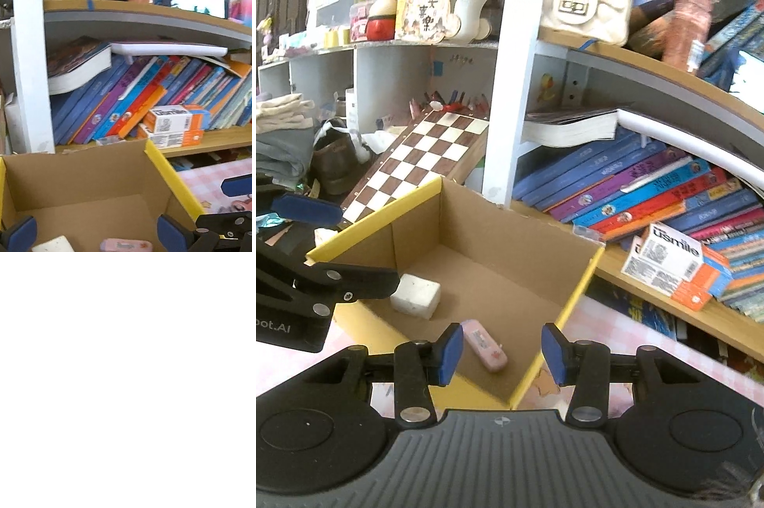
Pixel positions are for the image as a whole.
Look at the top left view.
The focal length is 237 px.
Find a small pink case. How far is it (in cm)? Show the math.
Pixel: (126, 247)
Endpoints: (99, 246), (153, 250)
Span in pixels = √((153 - 99)² + (250 - 246)²) = 54 px
True span ≈ 7.7 cm
Depth = focal length × true span / span in pixels = 237 × 7.7 / 54 = 33.8 cm
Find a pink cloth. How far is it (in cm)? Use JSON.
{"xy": [205, 177], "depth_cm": 48.3}
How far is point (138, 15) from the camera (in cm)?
41.6
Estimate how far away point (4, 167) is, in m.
0.336
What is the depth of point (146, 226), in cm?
37.9
